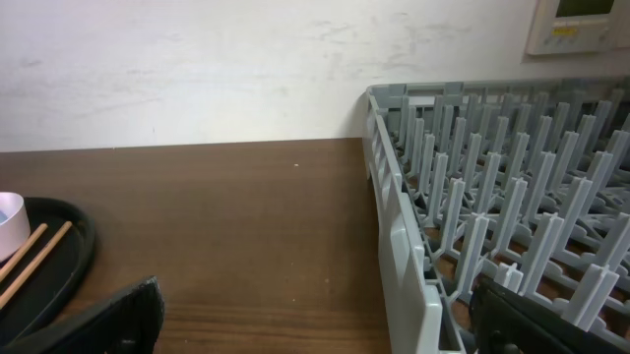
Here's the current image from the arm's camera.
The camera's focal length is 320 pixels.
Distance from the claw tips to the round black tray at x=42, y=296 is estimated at 0.35 m.
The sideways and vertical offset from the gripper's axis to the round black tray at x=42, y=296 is 0.27 m left and 0.17 m down.
